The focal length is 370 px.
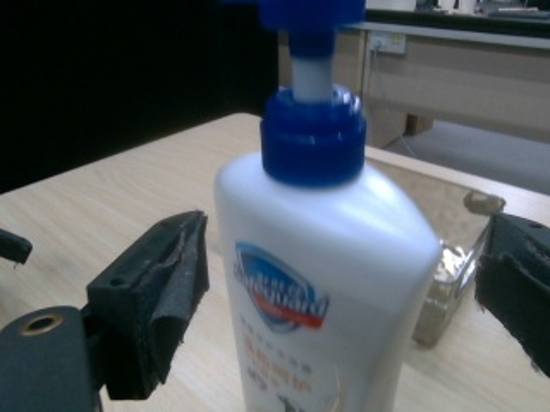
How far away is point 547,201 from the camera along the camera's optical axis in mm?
478

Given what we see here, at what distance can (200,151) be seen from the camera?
2.174 feet

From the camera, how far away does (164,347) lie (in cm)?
7.7

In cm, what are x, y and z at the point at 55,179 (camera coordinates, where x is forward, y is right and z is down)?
(59.5, -33.0, -4.0)

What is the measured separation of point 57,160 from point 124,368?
149.1 centimetres

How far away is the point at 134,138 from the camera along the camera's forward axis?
5.113 feet

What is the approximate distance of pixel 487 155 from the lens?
6.619 feet

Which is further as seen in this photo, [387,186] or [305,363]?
[305,363]

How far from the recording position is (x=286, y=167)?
0.121m

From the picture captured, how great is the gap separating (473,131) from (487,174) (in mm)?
621

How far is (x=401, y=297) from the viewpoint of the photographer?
115 mm

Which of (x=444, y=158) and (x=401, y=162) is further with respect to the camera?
(x=444, y=158)

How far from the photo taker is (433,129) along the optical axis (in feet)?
7.762

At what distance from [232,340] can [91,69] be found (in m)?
1.324

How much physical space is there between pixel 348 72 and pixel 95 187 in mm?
1557

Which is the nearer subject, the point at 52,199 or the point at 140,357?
the point at 140,357

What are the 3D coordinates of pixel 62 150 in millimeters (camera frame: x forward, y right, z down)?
(1364, -733, -194)

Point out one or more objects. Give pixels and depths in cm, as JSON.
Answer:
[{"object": "bottle", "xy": [323, 258], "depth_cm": 12.1}, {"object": "bin", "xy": [454, 249], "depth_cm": 39.7}]
